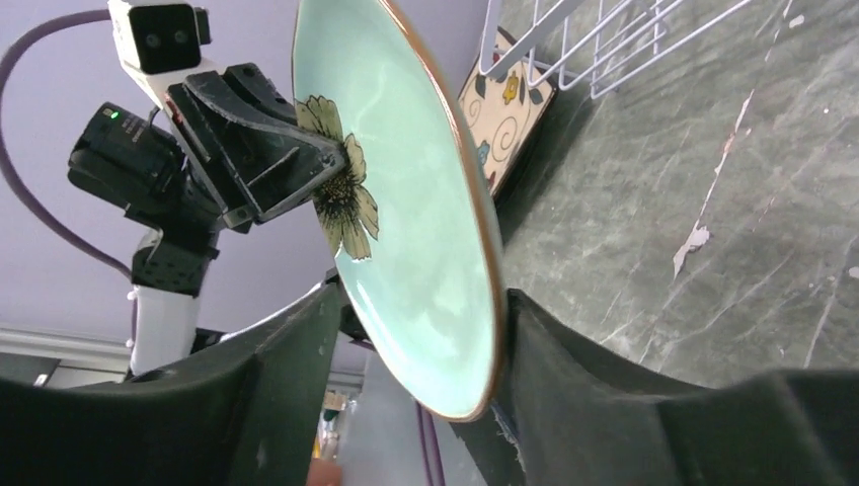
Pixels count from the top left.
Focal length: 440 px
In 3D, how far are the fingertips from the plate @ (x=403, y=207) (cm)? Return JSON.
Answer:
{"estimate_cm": 6.0}
